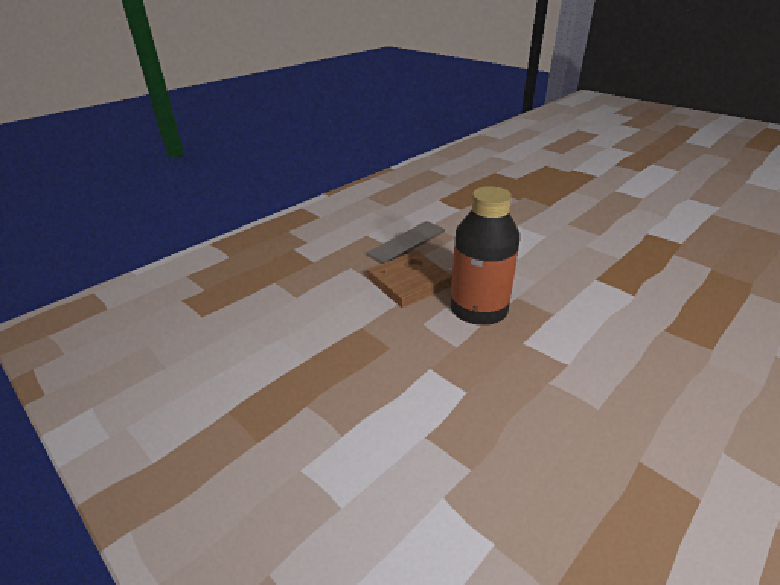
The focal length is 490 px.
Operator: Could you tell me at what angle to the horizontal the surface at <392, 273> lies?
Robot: ~0°
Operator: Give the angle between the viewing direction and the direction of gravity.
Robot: ~54°
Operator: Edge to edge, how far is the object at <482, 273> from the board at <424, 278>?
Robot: ~13mm
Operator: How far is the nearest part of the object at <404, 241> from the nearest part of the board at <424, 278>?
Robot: ~10mm
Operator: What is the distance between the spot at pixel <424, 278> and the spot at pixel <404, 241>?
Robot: ~86mm
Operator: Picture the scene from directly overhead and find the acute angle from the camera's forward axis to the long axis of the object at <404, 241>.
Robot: ~45°
